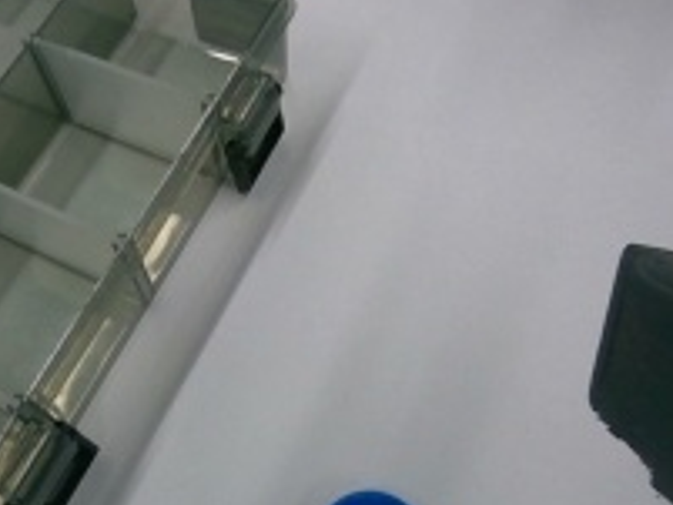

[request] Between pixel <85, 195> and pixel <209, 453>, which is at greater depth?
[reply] pixel <85, 195>
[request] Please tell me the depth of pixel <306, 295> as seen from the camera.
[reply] 223 millimetres
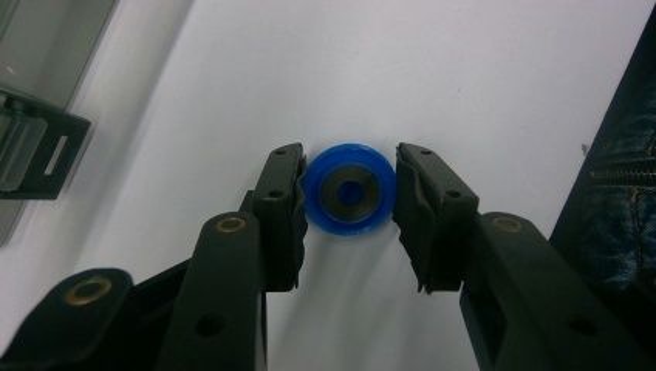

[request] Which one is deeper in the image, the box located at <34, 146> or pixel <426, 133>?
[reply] pixel <426, 133>
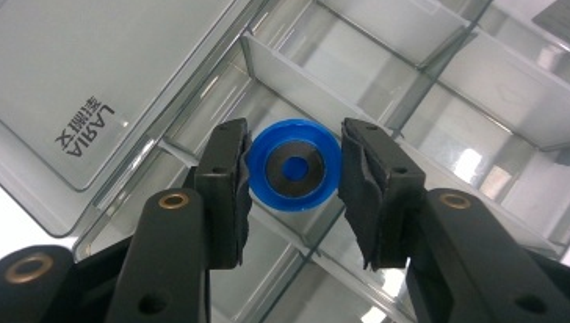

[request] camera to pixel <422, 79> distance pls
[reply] 159 millimetres
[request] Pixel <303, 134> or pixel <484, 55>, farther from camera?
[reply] pixel <484, 55>
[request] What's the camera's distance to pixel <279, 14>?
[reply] 163 millimetres
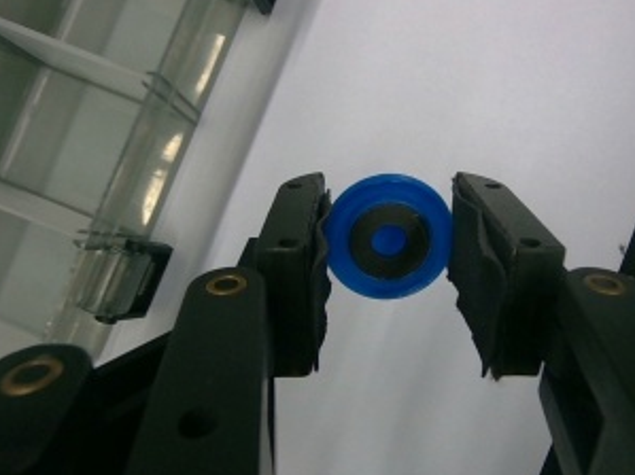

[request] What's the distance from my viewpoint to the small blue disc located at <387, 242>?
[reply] 96 millimetres
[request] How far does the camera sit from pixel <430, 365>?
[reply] 163 millimetres
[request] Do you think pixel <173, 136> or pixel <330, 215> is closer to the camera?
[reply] pixel <330, 215>
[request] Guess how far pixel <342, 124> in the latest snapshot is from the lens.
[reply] 171 millimetres
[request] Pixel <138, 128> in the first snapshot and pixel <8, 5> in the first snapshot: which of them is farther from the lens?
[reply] pixel <8, 5> in the first snapshot
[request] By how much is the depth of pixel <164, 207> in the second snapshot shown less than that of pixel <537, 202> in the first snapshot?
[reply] 131 millimetres
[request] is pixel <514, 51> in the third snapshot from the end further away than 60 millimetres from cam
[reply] yes
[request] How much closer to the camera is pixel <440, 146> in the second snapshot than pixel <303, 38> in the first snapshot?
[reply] 157 millimetres
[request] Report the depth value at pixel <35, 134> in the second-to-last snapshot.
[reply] 148 millimetres
